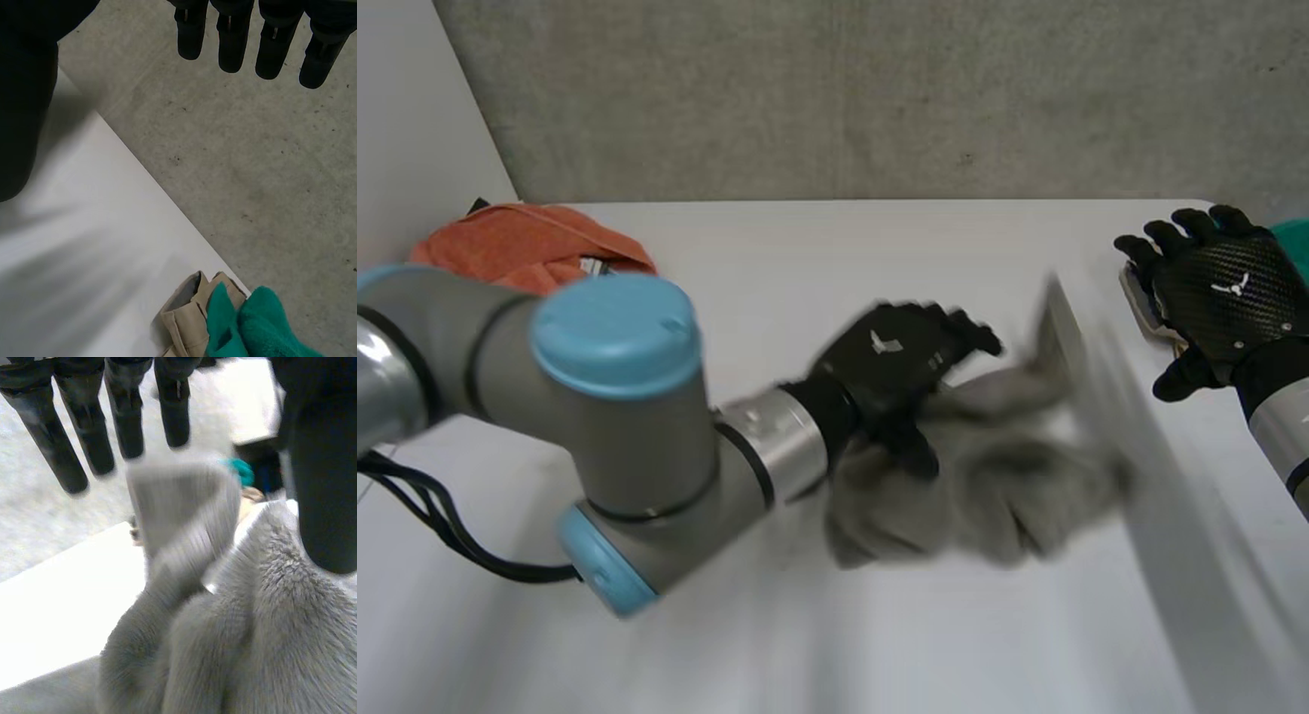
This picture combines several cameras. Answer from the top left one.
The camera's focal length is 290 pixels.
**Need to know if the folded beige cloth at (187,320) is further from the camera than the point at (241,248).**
Nope

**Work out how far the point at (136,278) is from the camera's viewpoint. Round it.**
0.37 m

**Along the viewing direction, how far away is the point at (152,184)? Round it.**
0.67 m

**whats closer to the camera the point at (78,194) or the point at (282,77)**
The point at (78,194)

